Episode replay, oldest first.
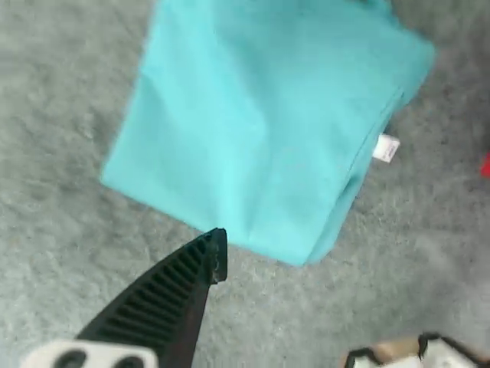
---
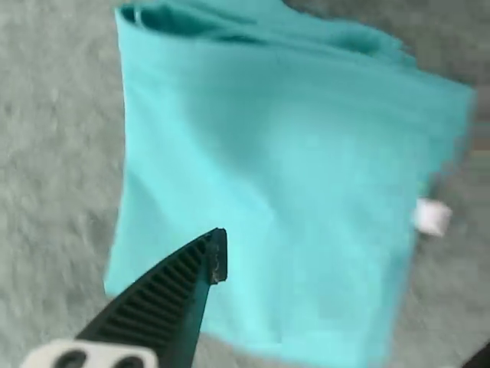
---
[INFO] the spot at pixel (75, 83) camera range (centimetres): 18.6
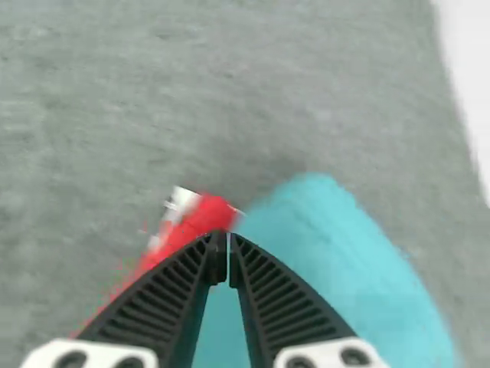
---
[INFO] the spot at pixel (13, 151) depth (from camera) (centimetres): 19.6
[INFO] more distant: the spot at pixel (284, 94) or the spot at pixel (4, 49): spot at pixel (284, 94)
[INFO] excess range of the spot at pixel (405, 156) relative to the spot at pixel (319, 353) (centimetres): 24.6
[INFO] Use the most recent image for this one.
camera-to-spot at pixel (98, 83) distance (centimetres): 22.7
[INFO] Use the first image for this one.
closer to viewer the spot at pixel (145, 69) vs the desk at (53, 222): spot at pixel (145, 69)
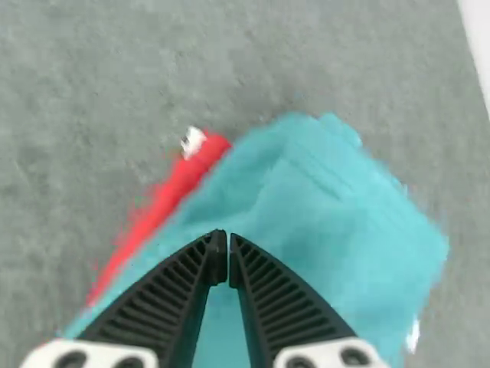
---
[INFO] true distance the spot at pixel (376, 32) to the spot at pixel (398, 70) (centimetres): 4.1
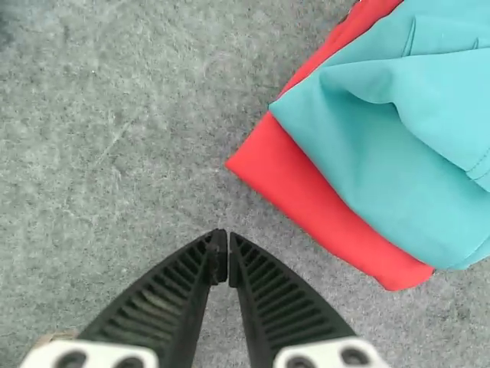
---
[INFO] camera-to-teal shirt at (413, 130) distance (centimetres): 18.3
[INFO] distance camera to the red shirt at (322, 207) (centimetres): 21.8
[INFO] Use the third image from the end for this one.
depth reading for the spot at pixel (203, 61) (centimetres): 26.4
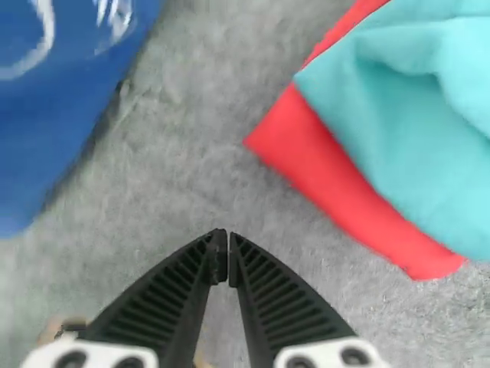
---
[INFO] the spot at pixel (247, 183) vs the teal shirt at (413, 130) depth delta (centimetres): 5.6
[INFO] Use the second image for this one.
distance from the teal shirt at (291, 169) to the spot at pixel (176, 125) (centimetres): 6.3
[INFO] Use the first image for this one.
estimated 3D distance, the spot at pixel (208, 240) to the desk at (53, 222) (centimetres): 17.9
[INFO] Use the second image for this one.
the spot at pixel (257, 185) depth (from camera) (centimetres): 17.9
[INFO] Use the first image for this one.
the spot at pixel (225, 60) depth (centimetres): 20.5
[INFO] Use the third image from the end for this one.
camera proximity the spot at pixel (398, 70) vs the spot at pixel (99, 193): spot at pixel (99, 193)
